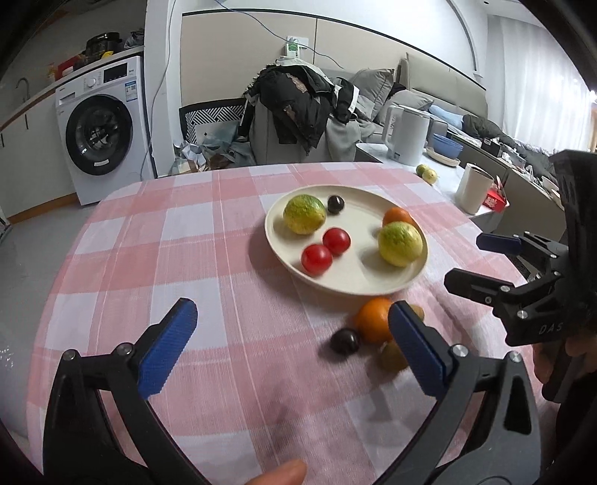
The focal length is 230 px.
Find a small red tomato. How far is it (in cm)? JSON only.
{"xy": [336, 240], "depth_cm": 25.5}
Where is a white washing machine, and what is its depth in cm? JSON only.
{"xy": [116, 147], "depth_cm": 98.7}
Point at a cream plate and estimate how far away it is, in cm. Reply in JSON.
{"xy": [359, 271], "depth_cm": 24.7}
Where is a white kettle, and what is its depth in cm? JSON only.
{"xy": [405, 145], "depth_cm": 75.7}
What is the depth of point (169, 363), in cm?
7.6
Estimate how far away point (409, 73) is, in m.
1.707
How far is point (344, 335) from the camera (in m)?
0.173
